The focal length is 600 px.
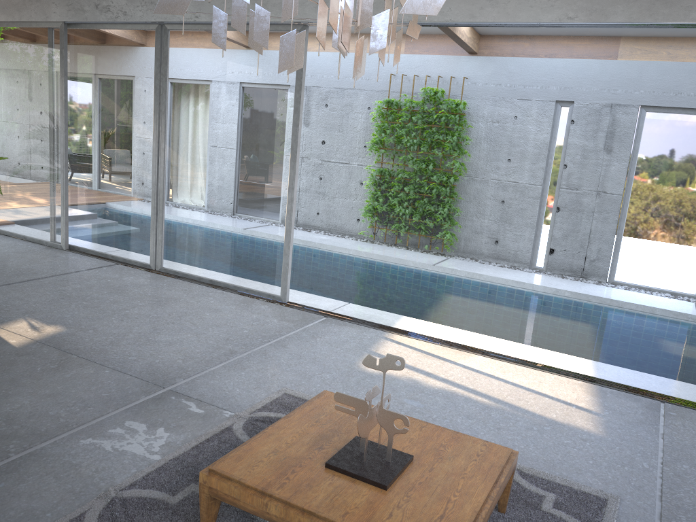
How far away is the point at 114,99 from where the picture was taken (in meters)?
6.98

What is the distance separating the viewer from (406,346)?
529 cm

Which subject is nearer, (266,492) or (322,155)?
(266,492)

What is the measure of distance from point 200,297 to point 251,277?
1.88ft

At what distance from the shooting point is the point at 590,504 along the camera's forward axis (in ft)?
10.3

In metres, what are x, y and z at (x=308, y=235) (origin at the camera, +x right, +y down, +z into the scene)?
(-0.67, -0.43, 10.22)

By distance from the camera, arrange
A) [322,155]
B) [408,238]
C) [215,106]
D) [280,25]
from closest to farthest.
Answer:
[280,25] < [215,106] < [408,238] < [322,155]

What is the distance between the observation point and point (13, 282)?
608 cm

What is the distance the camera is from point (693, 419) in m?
4.33

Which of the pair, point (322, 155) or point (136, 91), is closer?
point (136, 91)

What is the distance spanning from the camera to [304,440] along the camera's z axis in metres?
2.84

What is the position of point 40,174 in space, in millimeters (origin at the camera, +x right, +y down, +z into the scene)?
(-3906, -1101, 7655)

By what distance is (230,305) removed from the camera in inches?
236

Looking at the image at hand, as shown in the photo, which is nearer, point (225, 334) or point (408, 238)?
point (225, 334)

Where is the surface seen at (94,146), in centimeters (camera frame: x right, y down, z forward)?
(-304, -138, 724)

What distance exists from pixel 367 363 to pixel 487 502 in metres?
0.76

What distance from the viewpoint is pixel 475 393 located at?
4.44 metres

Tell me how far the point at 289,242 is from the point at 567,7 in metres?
3.25

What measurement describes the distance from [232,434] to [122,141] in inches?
184

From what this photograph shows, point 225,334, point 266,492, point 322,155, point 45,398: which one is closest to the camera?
point 266,492

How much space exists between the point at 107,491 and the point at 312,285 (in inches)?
180

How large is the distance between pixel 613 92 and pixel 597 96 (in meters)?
0.21

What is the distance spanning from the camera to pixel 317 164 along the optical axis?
10578 millimetres
